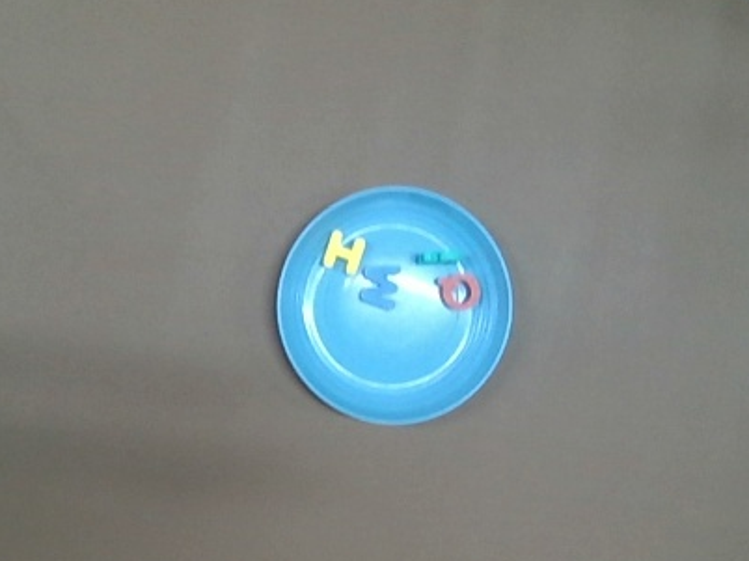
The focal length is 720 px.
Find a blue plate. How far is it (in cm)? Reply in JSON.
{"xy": [394, 291], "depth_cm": 61.7}
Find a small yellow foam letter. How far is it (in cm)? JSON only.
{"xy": [336, 252], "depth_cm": 60.6}
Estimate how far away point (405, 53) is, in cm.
61.4
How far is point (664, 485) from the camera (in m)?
0.647
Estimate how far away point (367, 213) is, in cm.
60.5
